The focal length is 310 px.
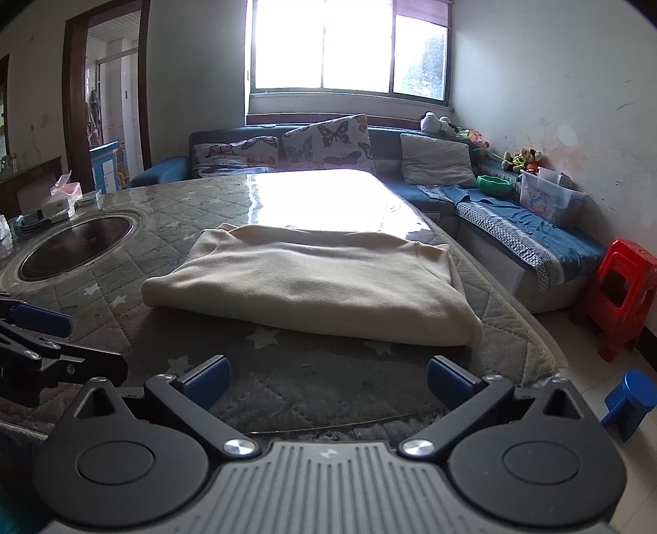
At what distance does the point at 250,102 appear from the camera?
8.142 ft

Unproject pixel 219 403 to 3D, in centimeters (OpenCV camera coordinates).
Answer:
(-7.1, 7.8, 18.0)

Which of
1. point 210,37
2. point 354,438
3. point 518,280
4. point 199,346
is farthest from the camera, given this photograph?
point 210,37

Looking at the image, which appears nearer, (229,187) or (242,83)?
(229,187)

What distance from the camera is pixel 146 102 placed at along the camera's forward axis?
1766 mm

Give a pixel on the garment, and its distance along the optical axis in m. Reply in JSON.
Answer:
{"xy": [316, 283], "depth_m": 0.252}

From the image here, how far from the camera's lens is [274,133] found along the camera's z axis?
2021mm

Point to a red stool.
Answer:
(619, 296)

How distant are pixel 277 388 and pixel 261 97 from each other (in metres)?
3.008

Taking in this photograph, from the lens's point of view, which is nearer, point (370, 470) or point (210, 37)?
point (370, 470)

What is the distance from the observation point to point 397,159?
2232mm

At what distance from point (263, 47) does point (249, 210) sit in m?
2.910

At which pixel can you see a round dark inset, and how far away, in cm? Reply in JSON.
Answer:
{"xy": [74, 248], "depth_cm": 38.0}

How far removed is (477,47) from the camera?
2.060m

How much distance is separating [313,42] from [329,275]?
3.187 meters

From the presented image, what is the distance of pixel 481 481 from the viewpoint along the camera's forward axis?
1.67 inches

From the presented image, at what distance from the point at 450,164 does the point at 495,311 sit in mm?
2269

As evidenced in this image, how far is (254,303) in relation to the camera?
233mm

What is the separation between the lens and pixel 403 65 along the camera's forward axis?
101.91 inches

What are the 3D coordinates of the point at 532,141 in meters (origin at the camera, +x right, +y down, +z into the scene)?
(1.600, -1.123, 1.815)
